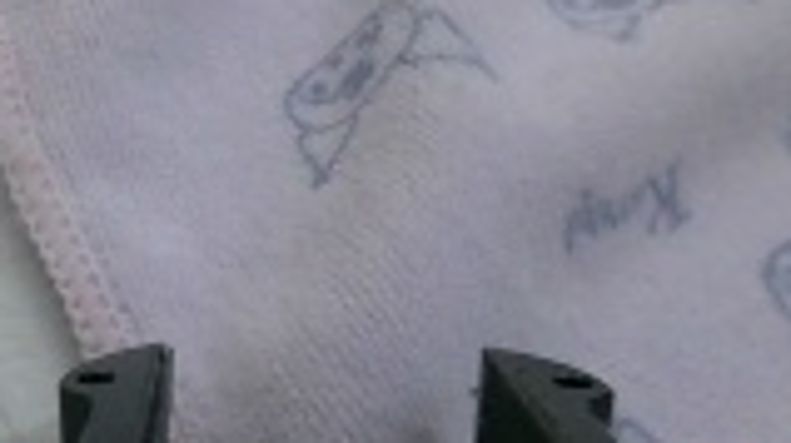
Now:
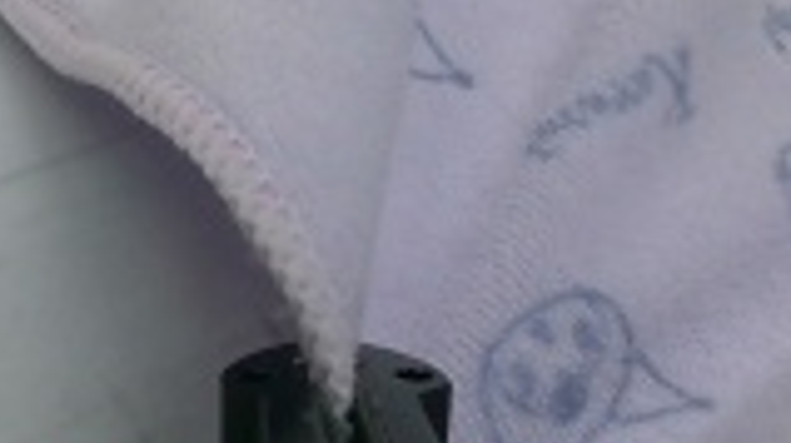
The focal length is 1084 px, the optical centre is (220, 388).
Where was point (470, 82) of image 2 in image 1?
out of view
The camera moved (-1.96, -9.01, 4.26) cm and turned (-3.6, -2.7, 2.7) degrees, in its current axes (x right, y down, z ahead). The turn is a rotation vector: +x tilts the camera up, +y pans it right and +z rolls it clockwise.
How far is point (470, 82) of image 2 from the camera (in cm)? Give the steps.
In image 1: out of view, so can't triangulate
Depth by eye ≈ 14.7 cm
